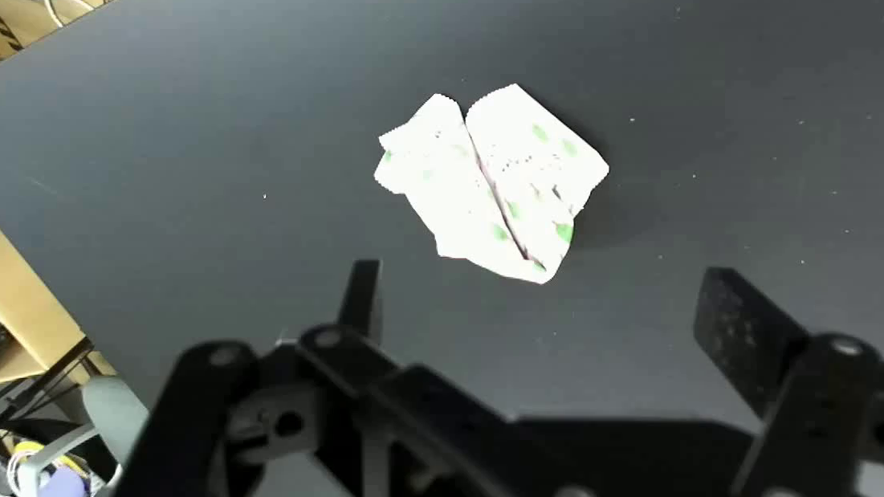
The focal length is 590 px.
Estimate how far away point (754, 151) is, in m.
0.394
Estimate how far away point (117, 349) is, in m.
0.730
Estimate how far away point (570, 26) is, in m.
0.385
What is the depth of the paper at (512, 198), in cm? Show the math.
Real size ≈ 14.8 cm
Edge pixels: (413, 116), (569, 245)
Apparent size = sqrt((569 - 413)^2 + (245 - 116)^2) = 202 px
Depth = focal length * real size / apparent size = 590 * 14.8 / 202 = 43.2 cm
